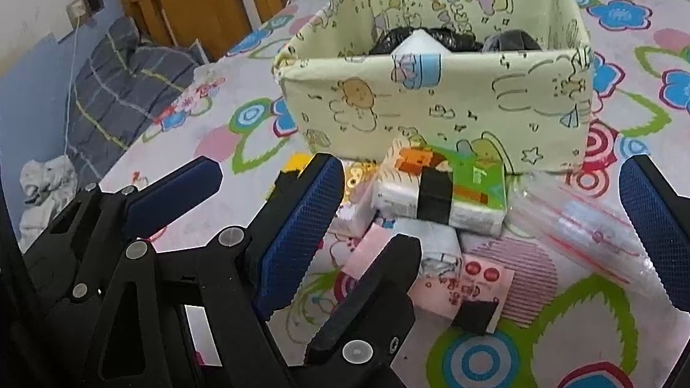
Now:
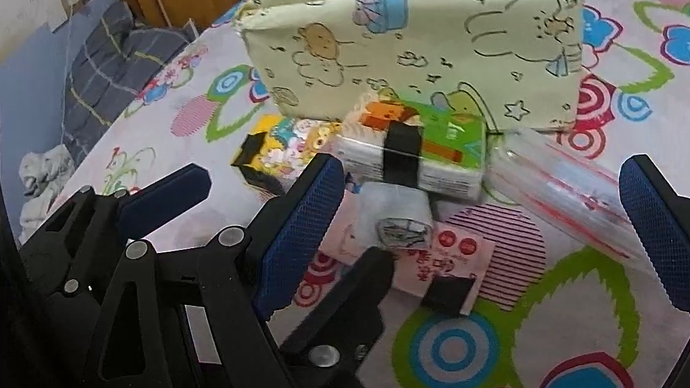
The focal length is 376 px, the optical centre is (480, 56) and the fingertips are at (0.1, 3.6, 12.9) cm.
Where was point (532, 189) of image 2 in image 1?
[546, 225]
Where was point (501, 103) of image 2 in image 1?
[518, 149]
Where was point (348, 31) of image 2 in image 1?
[385, 86]
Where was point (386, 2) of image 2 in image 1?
[422, 63]
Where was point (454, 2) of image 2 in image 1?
[483, 66]
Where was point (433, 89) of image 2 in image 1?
[459, 136]
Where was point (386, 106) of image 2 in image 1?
[417, 152]
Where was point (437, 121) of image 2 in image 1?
[462, 165]
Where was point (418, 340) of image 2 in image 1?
[450, 355]
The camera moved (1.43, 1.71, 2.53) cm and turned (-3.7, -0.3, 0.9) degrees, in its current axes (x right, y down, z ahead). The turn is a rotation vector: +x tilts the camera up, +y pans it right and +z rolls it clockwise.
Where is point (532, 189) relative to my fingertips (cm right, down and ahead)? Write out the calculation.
Match in image 1: (546, 225)
Lens distortion: too large to triangulate
Depth by eye ~ 18.8 cm
Right of the camera ~ 2.7 cm
Down from the camera ~ 7.0 cm
Offset = (right, down, depth) - fingertips = (2.7, 7.0, 18.8) - (0.1, 3.6, 12.9) = (2.6, 3.4, 5.9) cm
Between the fingers? no
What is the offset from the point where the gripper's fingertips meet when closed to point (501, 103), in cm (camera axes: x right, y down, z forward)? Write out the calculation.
Match in image 1: (518, 149)
Lens distortion: too large to triangulate
Depth by eye ~ 20.3 cm
Right of the camera = (x - centre x) * depth / focal length = (501 - 480) * 20.3 / 376 = 1.1 cm
Down from the camera = (y - centre y) * depth / focal length = (103 - 56) * 20.3 / 376 = 2.5 cm
Offset = (right, down, depth) - fingertips = (1.1, 2.5, 20.3) - (0.1, 3.6, 12.9) = (1.0, -1.1, 7.4) cm
Between the fingers? no
